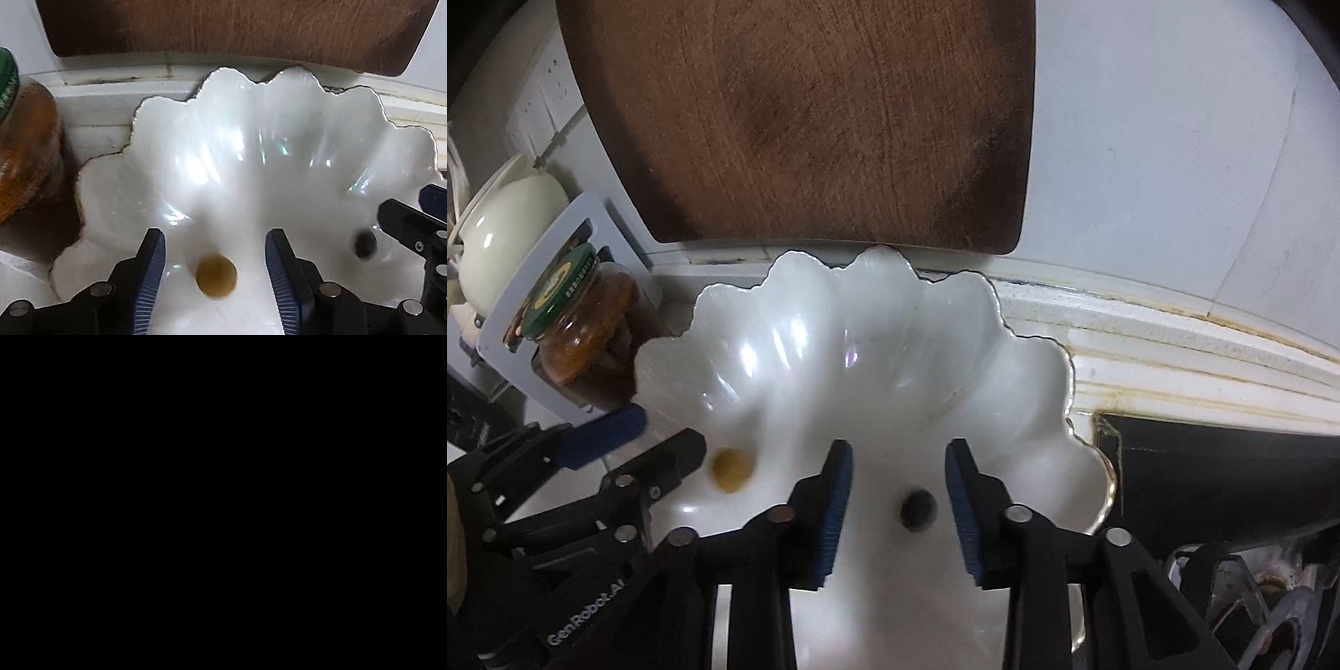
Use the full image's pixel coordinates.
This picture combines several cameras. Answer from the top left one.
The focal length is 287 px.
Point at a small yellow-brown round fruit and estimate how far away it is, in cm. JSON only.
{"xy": [217, 276], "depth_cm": 17.7}
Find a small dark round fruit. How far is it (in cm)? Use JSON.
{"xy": [365, 245], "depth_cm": 20.1}
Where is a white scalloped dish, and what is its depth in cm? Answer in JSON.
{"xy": [265, 89], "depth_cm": 22.0}
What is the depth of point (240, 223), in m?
0.210
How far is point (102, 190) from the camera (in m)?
0.163
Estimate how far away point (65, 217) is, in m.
0.154
